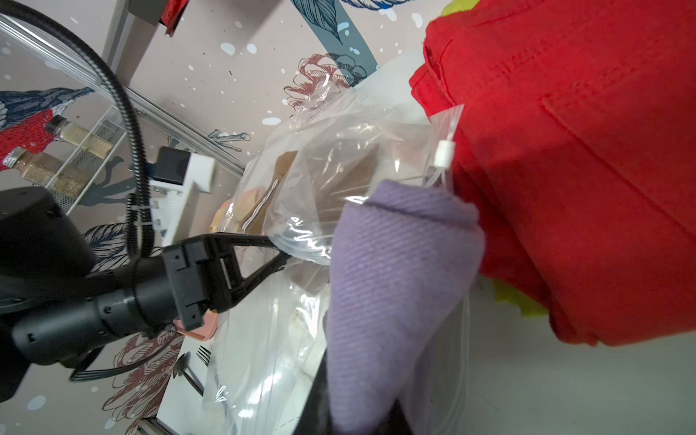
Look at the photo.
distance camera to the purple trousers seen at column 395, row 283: 2.3 inches.
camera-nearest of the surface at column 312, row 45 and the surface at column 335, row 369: The surface at column 335, row 369.
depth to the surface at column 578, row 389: 7.2 inches.
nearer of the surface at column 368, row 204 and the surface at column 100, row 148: The surface at column 368, row 204.
